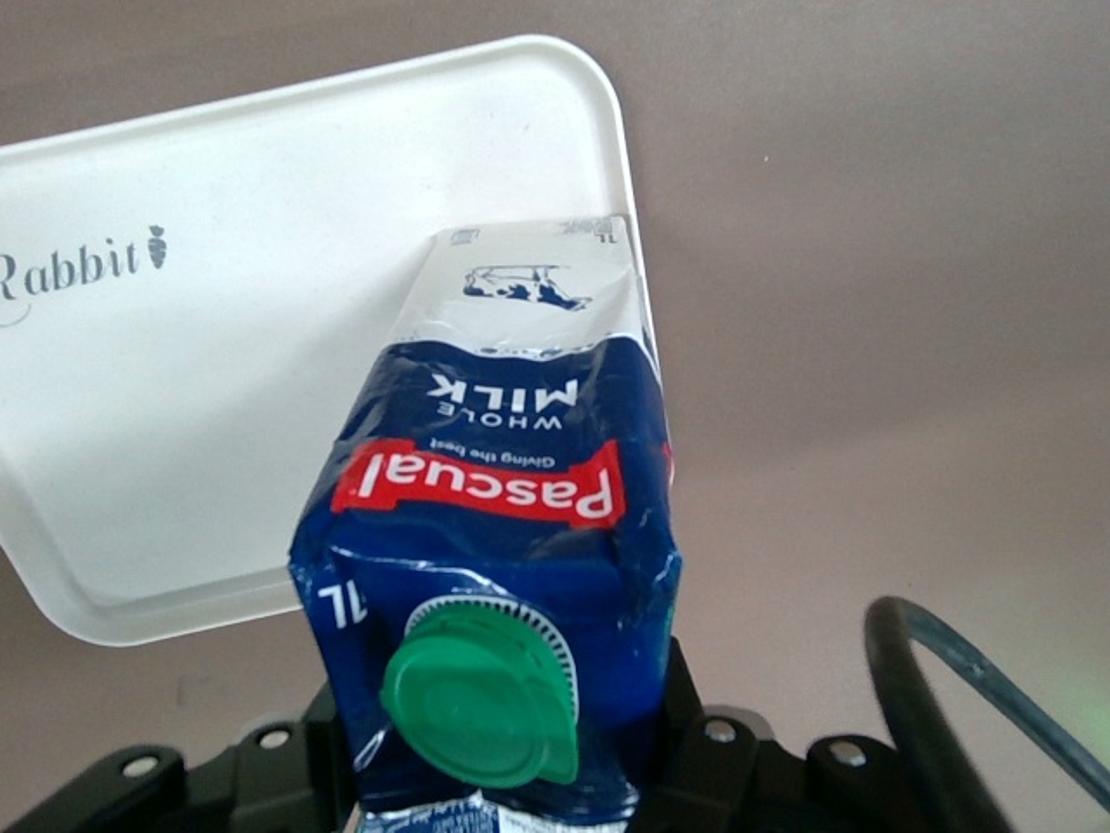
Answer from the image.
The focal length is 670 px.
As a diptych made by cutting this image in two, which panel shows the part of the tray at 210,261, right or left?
Left.
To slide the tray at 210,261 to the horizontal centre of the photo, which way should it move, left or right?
Right.
